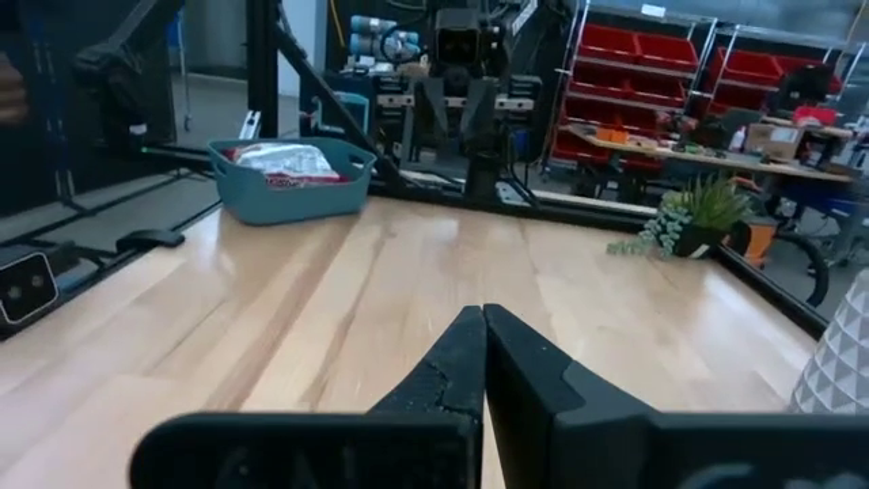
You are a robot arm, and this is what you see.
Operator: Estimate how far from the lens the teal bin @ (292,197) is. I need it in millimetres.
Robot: 549 millimetres.
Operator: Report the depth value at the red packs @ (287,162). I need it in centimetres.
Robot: 56.2 centimetres.
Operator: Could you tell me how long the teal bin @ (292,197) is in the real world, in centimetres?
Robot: 19.5 centimetres.
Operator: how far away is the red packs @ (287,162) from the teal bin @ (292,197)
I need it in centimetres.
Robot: 5.0 centimetres.
